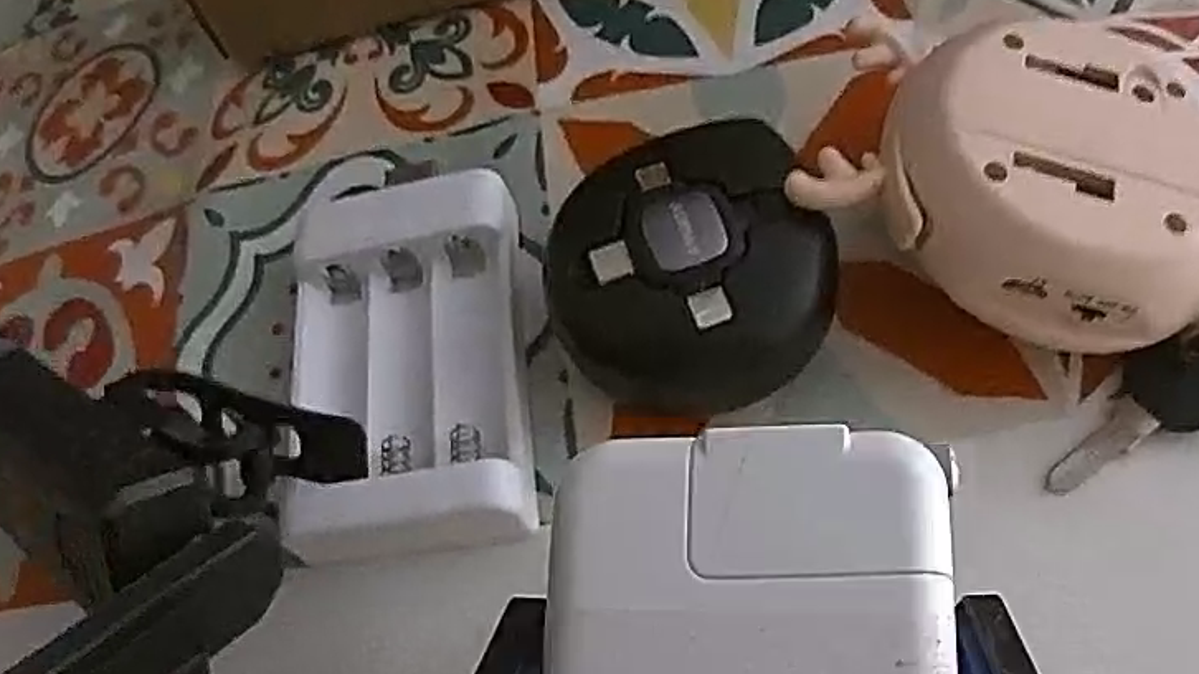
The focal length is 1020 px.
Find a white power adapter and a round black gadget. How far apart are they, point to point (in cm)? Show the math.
White power adapter: pixel (757, 648), depth ≈ 10.0 cm
Round black gadget: pixel (691, 281), depth ≈ 17.3 cm
Offset across the image ≈ 4.4 cm
Depth offset = 17.3 - 10.0 = 7.3 cm
Straight-line distance = √(offset across the image² + depth offset²) = √(4.4² + 7.3²) = 8.5 cm
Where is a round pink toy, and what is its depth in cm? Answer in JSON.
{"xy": [1071, 199], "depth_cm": 16.6}
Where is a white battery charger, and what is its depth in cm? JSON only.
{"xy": [410, 364], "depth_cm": 19.1}
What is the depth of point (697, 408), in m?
0.181
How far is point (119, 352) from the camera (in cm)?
20.6
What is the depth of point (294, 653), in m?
0.172
